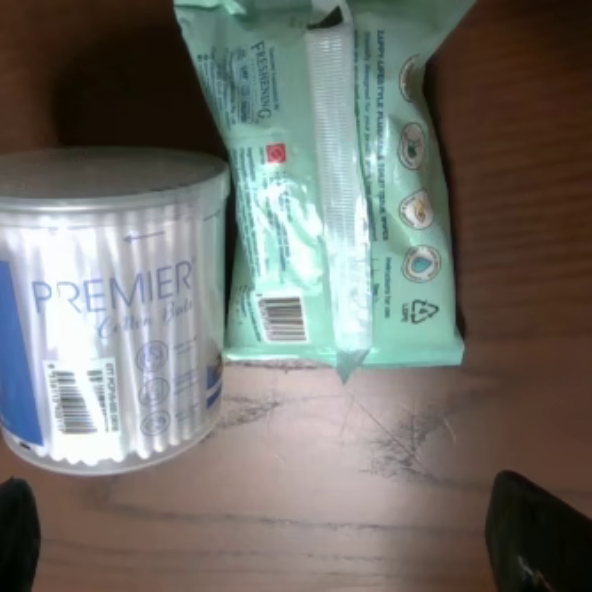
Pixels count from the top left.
Query: For someone facing the lens head-on, which arm, right or left, could reach the cotton-swab tub at pixel [89, 309] without crossing their body?
A) left
B) right
Result: B
Query: A crop window starts centred on the image; to move it farther from the cotton-swab tub at pixel [89, 309], should it slide right or left?
A) right
B) left
Result: A
